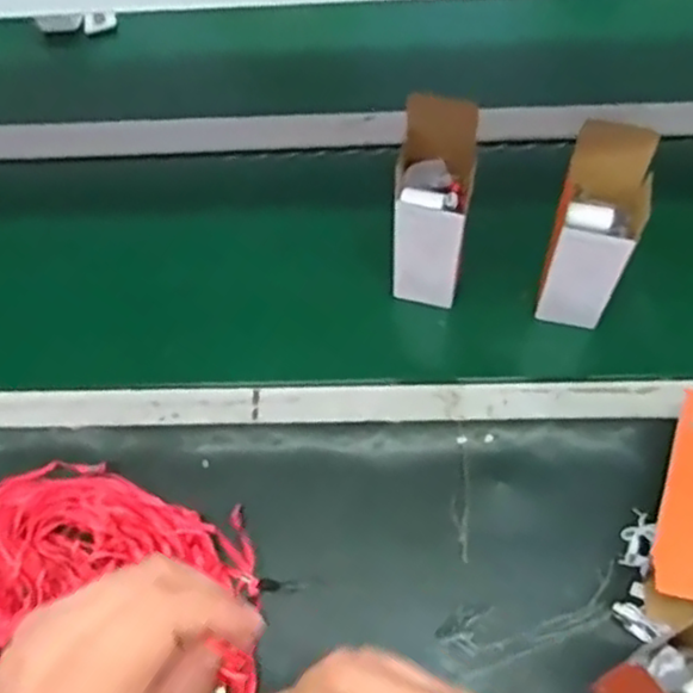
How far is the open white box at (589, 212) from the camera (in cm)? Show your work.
Edge pixels: (622, 123), (575, 327)
Actual size ≈ 19.4 cm
Size in the image = √((622 − 575)² + (327 − 123)²) = 209 px
Focal length ≈ 800 px
Distance from the camera = focal length × actual size ÷ size in the image = 800 × 19.4 ÷ 209 = 74.3 cm
